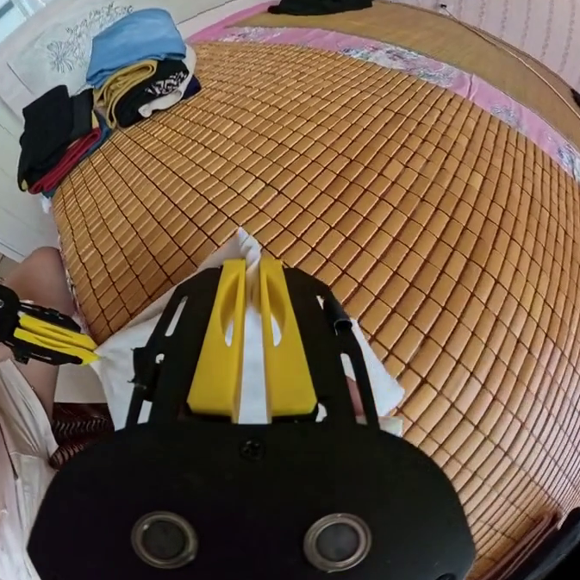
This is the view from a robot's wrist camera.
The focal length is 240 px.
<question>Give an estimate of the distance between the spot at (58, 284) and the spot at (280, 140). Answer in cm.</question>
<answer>About 47.1 cm</answer>
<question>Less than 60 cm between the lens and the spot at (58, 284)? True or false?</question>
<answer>True</answer>
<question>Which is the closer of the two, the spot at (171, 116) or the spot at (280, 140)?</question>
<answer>The spot at (280, 140)</answer>
